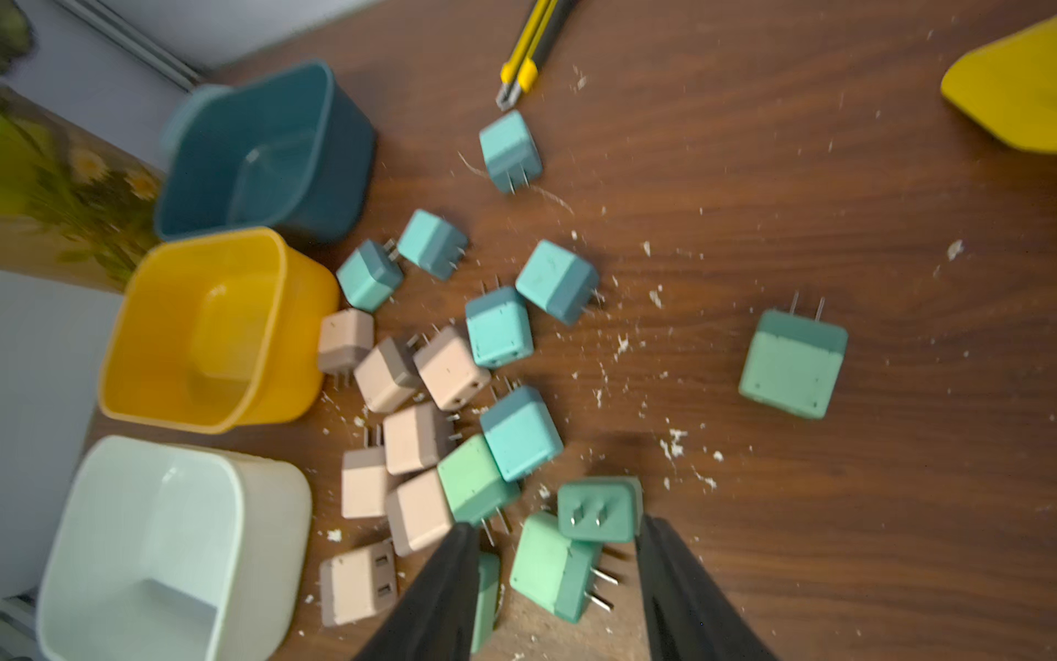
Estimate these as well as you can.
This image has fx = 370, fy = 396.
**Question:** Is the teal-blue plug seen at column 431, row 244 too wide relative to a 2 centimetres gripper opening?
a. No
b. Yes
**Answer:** b

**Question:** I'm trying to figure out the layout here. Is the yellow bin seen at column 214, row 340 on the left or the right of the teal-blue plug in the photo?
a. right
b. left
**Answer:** b

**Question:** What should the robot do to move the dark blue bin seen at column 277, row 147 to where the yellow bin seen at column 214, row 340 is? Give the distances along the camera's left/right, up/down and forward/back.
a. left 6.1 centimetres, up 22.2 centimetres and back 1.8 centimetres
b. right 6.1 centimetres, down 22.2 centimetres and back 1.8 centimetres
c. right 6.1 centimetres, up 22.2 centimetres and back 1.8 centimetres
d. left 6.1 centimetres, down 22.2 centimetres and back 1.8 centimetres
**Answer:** d

